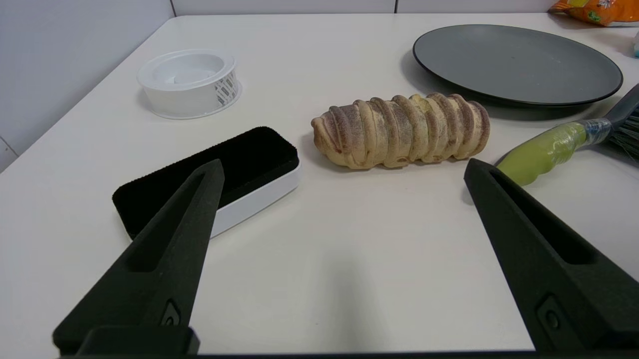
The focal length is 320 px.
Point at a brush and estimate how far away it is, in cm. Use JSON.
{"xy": [549, 148], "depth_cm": 24.9}
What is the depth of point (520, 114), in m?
0.331
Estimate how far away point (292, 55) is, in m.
0.452
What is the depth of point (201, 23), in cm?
56.1
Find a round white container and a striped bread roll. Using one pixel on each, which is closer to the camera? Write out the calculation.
Round white container: at (182, 71), depth ~ 37.3 cm
Striped bread roll: at (373, 132), depth ~ 24.5 cm
Depths: 24.5 < 37.3
Answer: striped bread roll
